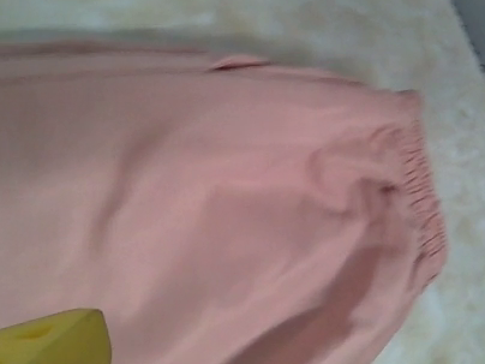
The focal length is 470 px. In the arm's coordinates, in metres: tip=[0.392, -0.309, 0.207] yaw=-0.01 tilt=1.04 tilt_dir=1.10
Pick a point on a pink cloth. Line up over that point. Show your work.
Pink cloth: at (165, 233)
Where the gripper would land: (70, 359)
Offset right in the image ≈ 0.027 m
Offset up in the image ≈ 0.060 m
Image right, in the arm's axes = (cos(yaw), sin(yaw)) = (cos(-0.01), sin(-0.01)) = (1.000, -0.010)
Image up, in the arm's axes = (-sin(yaw), cos(yaw)) = (0.010, 1.000)
Move = offset right · image right + offset up · image up = 0.027 · (1.000, -0.010) + 0.060 · (0.010, 1.000) = (0.028, 0.060) m
New position = tip + move = (0.392, -0.309) + (0.028, 0.060) = (0.420, -0.249) m
Length of the move = √(0.028² + 0.060²) = 0.066 m
Lined up before moving (within 0.02 m)? 0.066 ≥ 0.02, so no
